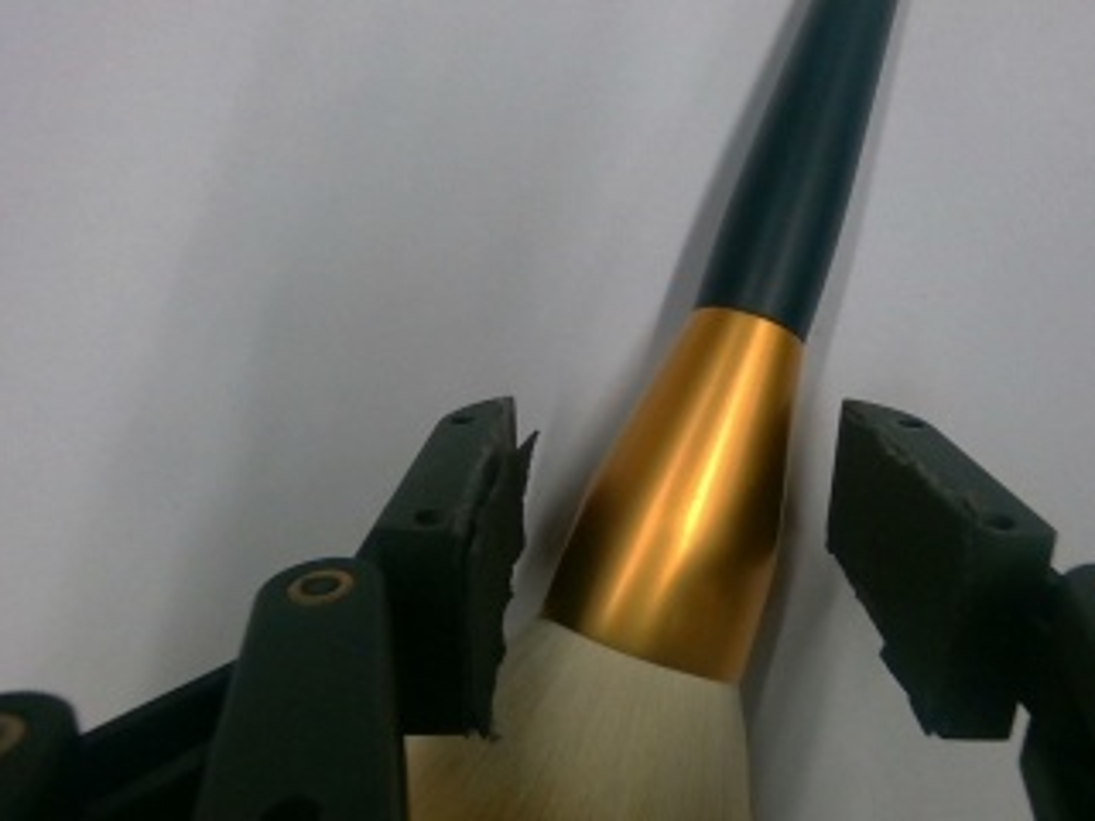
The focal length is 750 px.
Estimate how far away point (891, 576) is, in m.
0.080
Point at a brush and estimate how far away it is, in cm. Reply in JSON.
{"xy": [621, 744], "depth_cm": 8.3}
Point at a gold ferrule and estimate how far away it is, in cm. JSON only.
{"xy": [665, 572], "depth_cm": 9.2}
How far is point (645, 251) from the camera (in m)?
0.123
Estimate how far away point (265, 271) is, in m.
0.126
